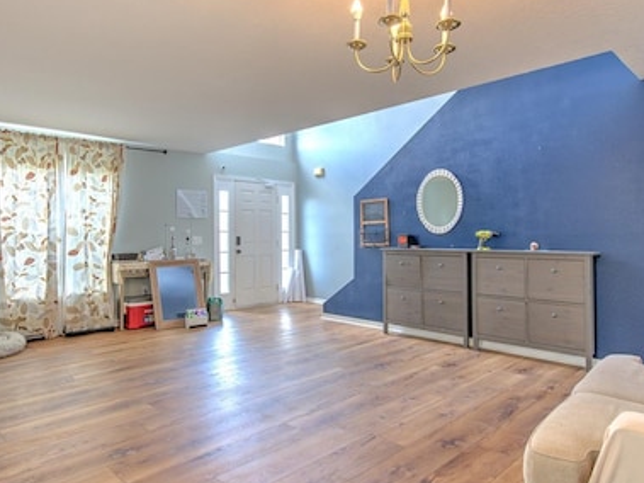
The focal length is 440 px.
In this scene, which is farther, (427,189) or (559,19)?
(427,189)

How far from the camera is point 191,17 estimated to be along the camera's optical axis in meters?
2.39

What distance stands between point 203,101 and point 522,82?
10.1ft

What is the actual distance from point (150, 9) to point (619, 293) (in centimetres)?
404

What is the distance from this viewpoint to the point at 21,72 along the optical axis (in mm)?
2991

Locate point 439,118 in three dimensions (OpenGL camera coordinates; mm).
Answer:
(1264, 1357, -5154)

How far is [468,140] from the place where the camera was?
16.2 ft

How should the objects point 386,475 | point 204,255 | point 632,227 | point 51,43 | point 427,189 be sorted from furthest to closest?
1. point 204,255
2. point 427,189
3. point 632,227
4. point 51,43
5. point 386,475

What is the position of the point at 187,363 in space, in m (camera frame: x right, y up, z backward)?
(-1.23, -1.10, -3.86)

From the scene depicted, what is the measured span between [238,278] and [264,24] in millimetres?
4894

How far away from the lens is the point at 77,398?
2925 millimetres

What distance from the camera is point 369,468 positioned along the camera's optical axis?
215 centimetres

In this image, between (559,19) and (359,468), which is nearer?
(359,468)

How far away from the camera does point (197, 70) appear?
3.12 metres

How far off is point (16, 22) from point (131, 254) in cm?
358

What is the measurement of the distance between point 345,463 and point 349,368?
5.17 feet

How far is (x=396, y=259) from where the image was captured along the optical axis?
5.05 metres

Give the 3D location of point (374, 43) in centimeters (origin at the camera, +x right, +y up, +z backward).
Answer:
(30, 122, -284)

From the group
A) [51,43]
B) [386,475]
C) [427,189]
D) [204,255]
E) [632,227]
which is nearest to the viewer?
[386,475]

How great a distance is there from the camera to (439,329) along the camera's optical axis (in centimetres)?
469

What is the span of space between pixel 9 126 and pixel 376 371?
4.50 metres

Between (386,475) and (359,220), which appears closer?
(386,475)

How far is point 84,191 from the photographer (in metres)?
5.04
